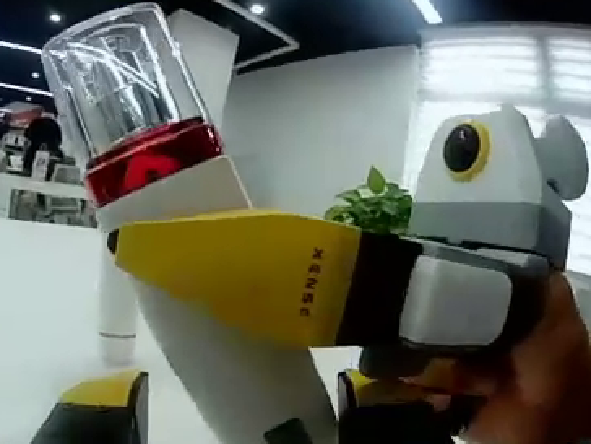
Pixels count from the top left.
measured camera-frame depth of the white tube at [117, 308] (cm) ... 29.6
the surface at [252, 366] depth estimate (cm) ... 8.1
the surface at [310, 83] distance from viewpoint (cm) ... 332.3
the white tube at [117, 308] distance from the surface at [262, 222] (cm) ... 29.6
